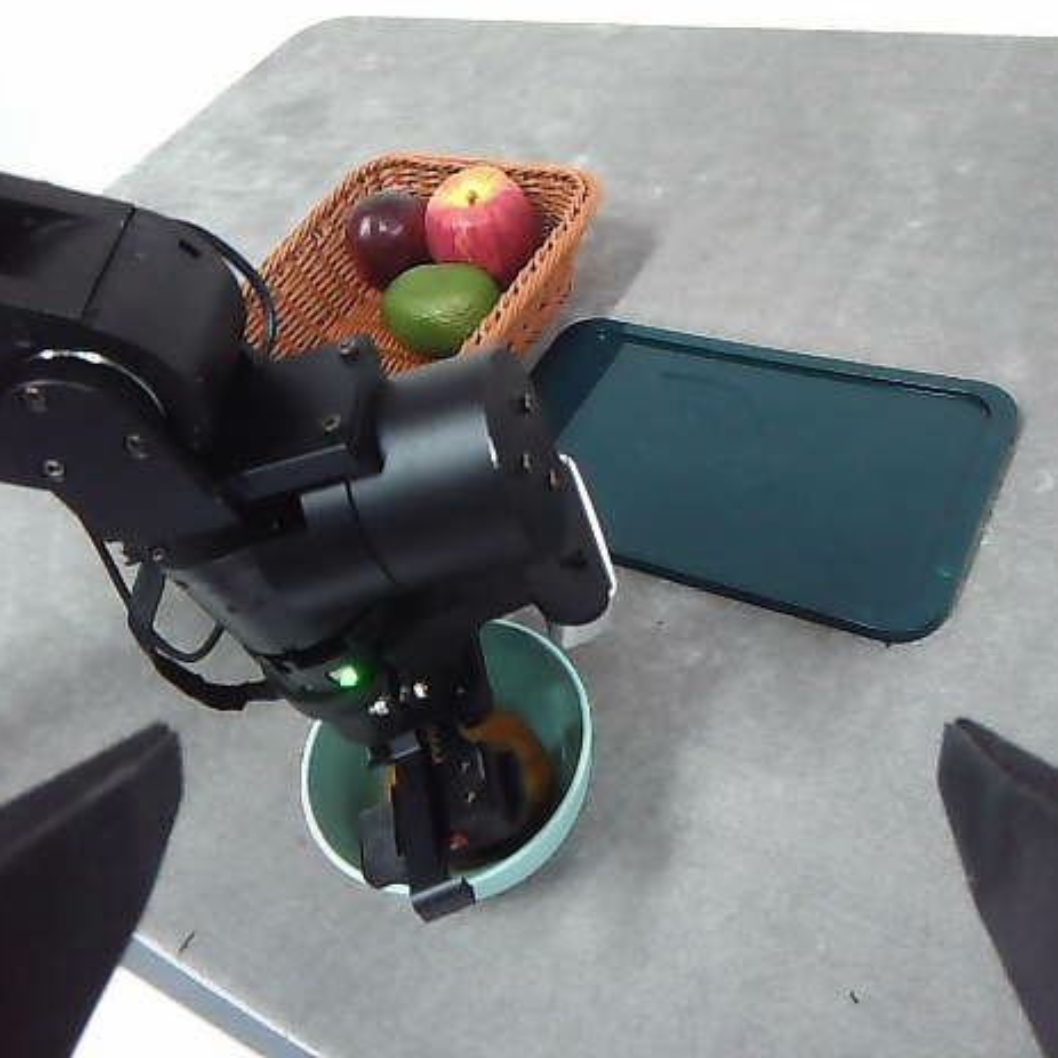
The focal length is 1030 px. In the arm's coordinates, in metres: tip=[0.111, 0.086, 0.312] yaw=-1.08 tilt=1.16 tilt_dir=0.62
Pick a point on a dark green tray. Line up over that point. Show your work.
Dark green tray: pixel (782, 469)
Where the gripper would land: below the image
Gap right in the image ≈ 0.039 m
Gap up in the image ≈ 0.319 m
Image right, in the arm's axes = (cos(yaw), sin(yaw)) = (cos(-1.08), sin(-1.08)) = (0.471, -0.882)
Image up, in the arm's axes = (-sin(yaw), cos(yaw)) = (0.882, 0.471)
Move = gap right · image right + gap up · image up = 0.039 · (0.471, -0.882) + 0.319 · (0.882, 0.471) = (0.300, 0.116) m
New position = tip + move = (0.111, 0.086) + (0.300, 0.116) = (0.411, 0.202) m
Distance to move = √(0.300² + 0.116²) = 0.322 m
Already lined up (within 0.02 m)? 0.322 ≥ 0.02, so no
